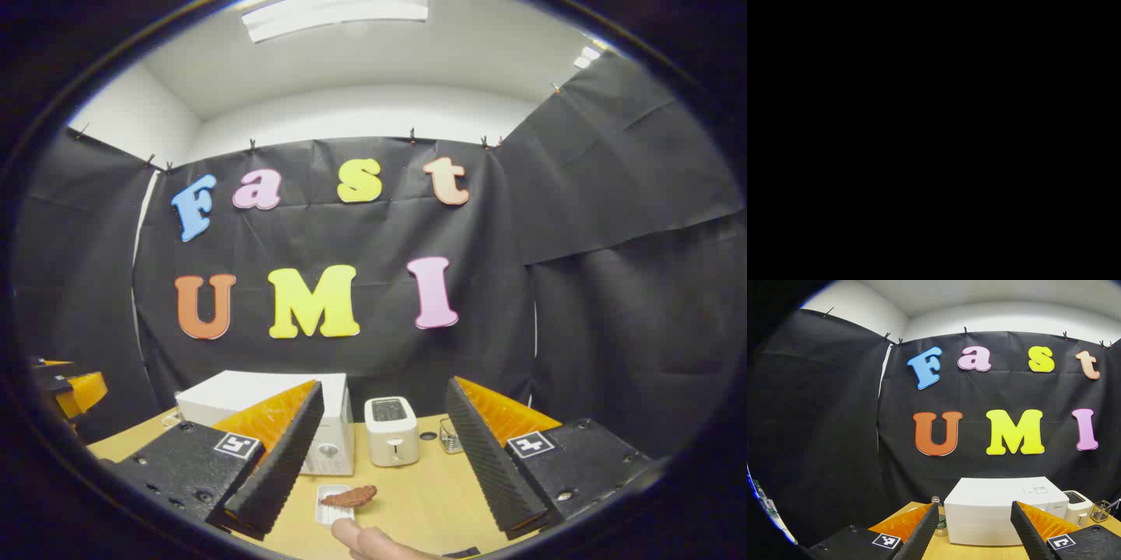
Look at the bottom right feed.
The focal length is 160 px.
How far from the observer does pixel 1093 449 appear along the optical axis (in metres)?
0.542

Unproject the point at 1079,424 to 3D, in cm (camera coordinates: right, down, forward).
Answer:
(81.7, 0.4, 61.1)

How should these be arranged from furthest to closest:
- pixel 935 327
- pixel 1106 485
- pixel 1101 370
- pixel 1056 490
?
pixel 935 327
pixel 1101 370
pixel 1106 485
pixel 1056 490

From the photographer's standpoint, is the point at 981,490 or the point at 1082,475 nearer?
the point at 981,490

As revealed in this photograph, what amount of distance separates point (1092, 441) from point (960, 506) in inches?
33.91

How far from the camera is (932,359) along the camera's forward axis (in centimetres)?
103.3

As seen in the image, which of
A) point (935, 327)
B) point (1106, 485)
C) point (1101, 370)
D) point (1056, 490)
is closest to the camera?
point (1056, 490)

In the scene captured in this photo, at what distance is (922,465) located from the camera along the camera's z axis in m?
0.904

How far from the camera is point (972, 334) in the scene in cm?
98.8

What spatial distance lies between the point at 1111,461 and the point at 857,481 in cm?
157.3

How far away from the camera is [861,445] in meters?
0.894

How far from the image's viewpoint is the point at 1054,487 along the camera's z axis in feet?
1.237

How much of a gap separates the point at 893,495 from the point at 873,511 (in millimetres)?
202

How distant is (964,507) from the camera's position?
379 mm

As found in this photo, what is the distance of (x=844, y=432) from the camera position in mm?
818

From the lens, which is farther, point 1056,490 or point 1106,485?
point 1106,485

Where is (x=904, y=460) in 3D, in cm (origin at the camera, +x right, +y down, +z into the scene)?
(-19.0, 27.4, 93.5)

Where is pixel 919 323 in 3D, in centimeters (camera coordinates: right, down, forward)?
(-21.2, -99.7, 118.4)

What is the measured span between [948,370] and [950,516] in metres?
0.922

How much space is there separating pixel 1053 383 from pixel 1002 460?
64.0cm

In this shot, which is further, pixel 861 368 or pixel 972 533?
pixel 861 368

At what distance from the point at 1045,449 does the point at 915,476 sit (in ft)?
2.587

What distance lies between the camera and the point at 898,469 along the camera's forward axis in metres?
0.948
